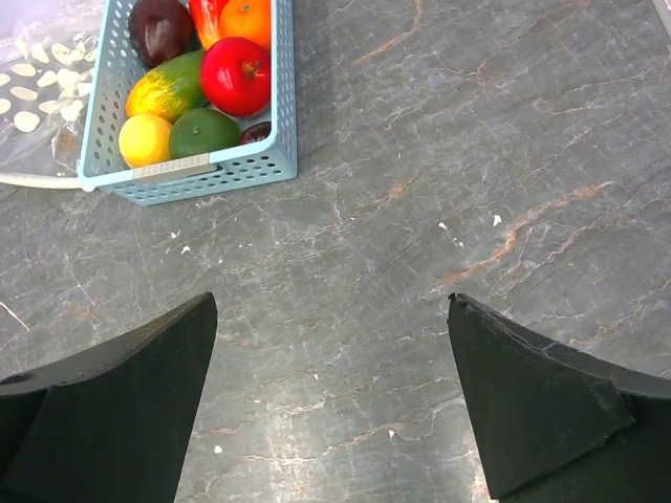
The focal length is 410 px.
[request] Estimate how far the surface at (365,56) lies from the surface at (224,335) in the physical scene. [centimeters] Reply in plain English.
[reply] It's about 34 centimetres.
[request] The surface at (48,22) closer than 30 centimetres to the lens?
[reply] No
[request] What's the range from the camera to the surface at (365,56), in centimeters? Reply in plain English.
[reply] Depth: 46 centimetres.
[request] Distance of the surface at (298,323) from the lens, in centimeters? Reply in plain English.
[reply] The surface at (298,323) sits about 38 centimetres away.
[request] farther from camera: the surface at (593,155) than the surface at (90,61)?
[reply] No
